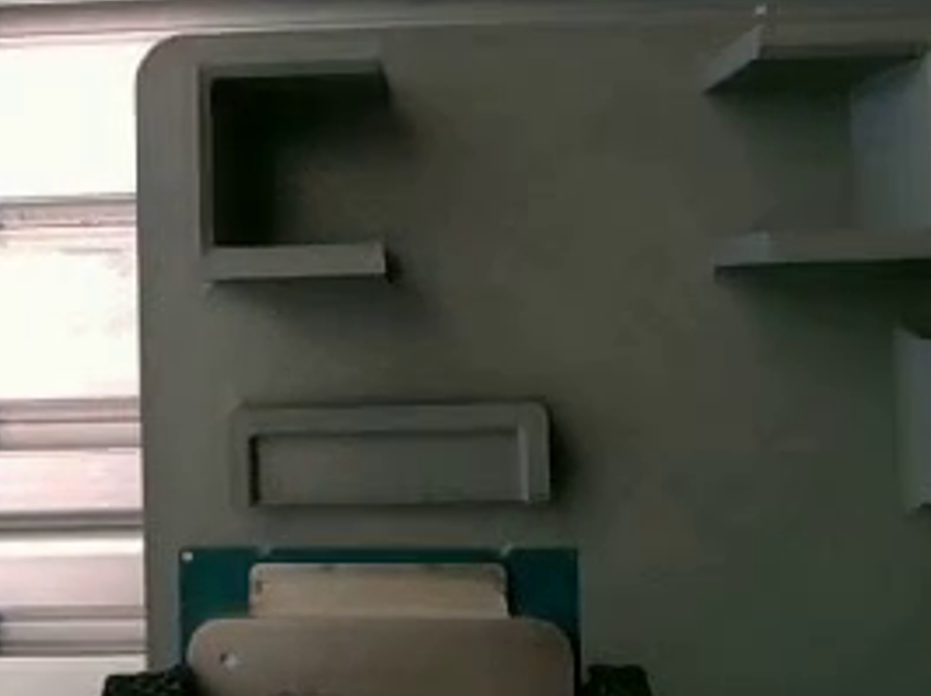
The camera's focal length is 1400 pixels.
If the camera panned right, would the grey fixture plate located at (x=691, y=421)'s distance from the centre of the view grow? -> No
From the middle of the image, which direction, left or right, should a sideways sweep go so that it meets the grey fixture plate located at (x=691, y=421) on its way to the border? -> Right
